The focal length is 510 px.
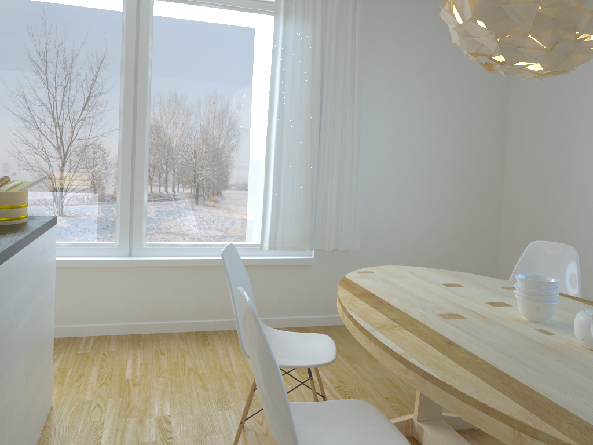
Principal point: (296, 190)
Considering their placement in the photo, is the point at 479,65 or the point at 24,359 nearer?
the point at 24,359

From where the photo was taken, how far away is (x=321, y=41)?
3826mm

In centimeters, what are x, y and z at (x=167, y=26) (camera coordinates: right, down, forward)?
(-93, -117, 368)

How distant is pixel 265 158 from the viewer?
381 centimetres

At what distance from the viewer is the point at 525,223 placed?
164 inches

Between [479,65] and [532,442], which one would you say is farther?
[479,65]

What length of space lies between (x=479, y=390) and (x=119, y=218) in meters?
2.95

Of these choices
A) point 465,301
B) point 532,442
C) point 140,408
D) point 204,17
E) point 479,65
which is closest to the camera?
point 532,442

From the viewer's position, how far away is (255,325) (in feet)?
4.26

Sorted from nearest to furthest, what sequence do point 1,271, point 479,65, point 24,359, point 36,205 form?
point 1,271 < point 24,359 < point 36,205 < point 479,65

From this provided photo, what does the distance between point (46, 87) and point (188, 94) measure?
3.10 ft

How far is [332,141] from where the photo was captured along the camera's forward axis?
153 inches

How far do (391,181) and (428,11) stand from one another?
1408 millimetres

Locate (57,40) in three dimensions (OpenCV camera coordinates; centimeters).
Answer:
(-163, -101, 348)

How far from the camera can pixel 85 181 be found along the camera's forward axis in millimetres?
3586

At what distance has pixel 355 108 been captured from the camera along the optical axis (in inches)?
155

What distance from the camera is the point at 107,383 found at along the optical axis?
9.29ft

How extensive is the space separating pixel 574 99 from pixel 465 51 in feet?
7.86

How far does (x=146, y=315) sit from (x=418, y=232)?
7.33 ft

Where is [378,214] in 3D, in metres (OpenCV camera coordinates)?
(0.66, 0.20, 4.13)

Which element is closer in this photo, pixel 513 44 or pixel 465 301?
pixel 513 44

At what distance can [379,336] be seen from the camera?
162 cm

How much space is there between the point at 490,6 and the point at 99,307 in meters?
3.13
